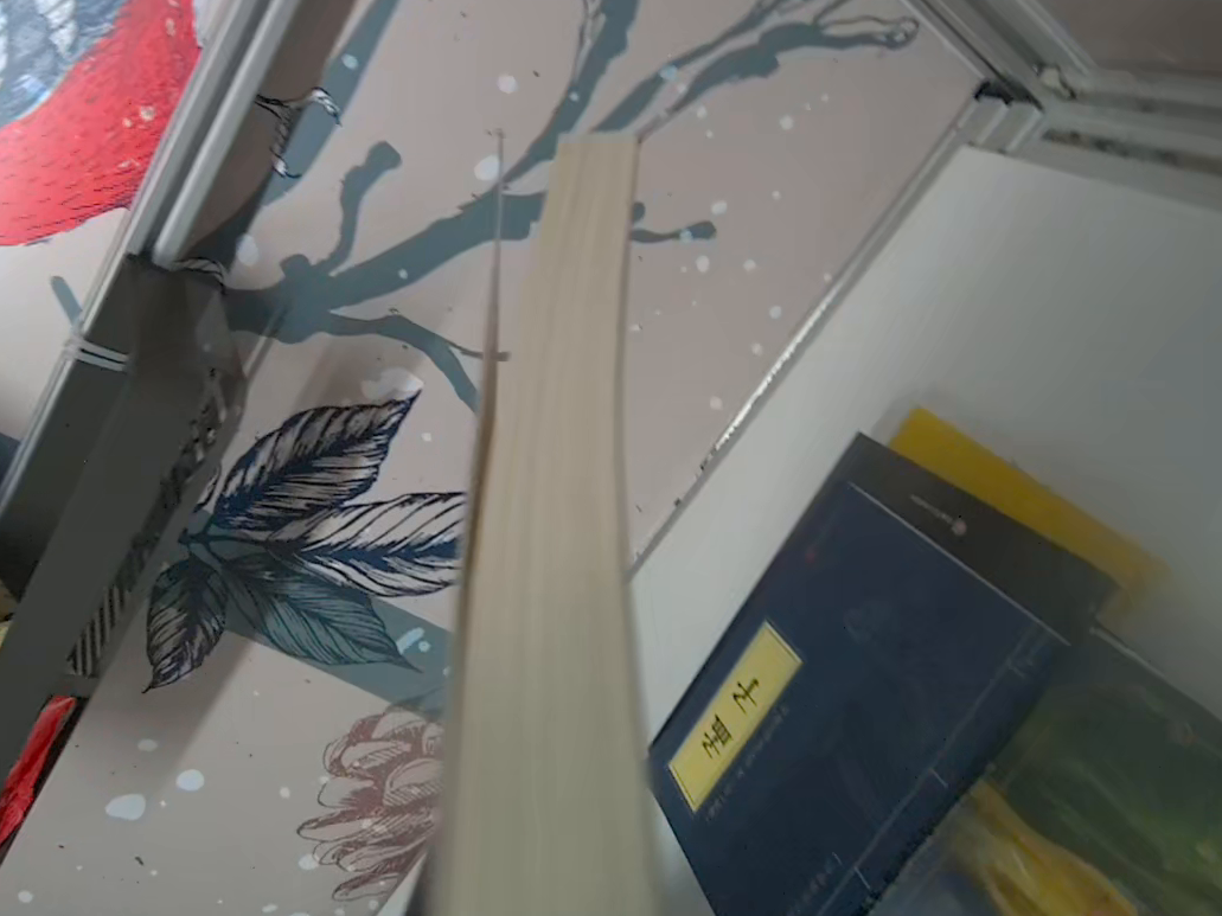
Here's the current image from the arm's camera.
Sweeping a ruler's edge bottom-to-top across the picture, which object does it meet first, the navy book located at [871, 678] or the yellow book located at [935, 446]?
The navy book.
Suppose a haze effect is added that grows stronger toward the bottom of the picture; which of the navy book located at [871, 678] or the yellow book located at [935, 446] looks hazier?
The navy book.
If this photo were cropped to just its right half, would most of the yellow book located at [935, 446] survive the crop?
Yes.
